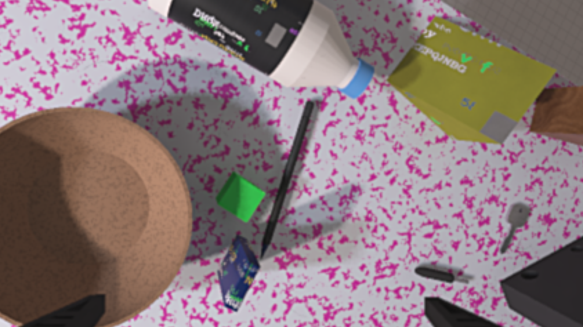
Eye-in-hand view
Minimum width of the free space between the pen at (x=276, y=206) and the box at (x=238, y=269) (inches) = 0.5
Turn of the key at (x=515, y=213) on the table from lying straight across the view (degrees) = 65
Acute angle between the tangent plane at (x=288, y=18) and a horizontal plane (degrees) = 4
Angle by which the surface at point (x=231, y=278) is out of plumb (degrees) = 1
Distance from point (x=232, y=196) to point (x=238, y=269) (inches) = 2.2
